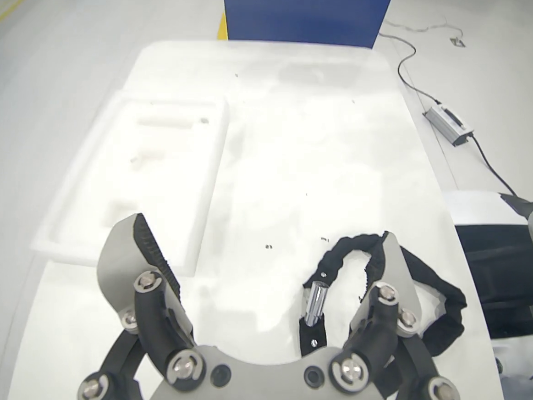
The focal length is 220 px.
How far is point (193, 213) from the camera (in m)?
0.285
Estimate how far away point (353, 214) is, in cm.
33.5
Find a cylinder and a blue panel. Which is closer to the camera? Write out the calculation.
Cylinder: at (316, 303), depth ≈ 24.2 cm
Blue panel: at (310, 8), depth ≈ 51.3 cm
Compare the depths: 24.2 < 51.3
Closer to the camera: cylinder
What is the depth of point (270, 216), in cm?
32.9
